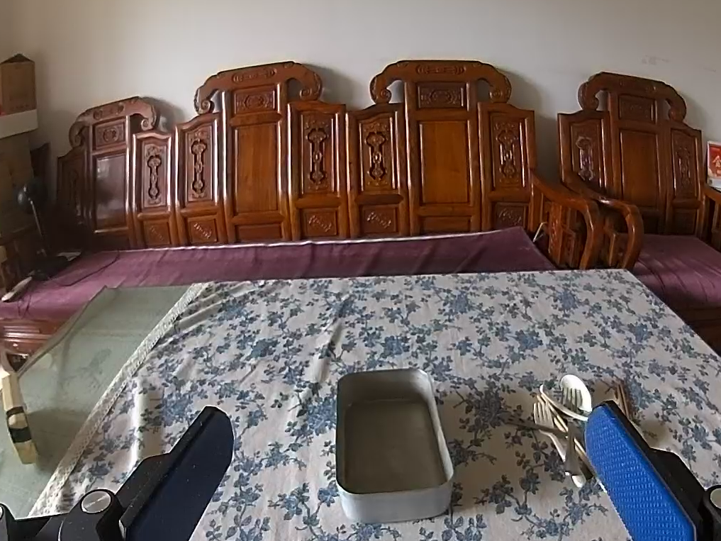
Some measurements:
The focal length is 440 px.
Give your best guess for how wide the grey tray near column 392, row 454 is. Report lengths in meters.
0.135 m.
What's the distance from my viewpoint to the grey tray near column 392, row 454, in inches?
20.1 in.
